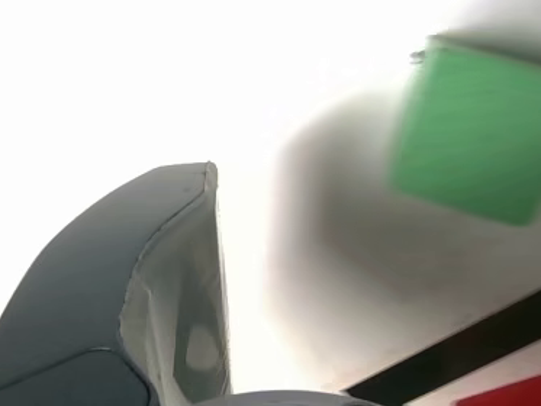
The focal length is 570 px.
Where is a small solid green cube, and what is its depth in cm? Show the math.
Position in the image: (492, 122)
Opposite edges: (466, 210), (513, 59)
Size in the image = sqrt((513 - 466)^2 + (210 - 59)^2) = 158 px
Actual size ≈ 4.1 cm
Distance = focal length * actual size / size in the image = 570 * 4.1 / 158 = 14.8 cm
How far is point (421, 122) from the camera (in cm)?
15.2
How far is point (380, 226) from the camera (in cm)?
20.6
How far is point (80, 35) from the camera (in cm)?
21.0
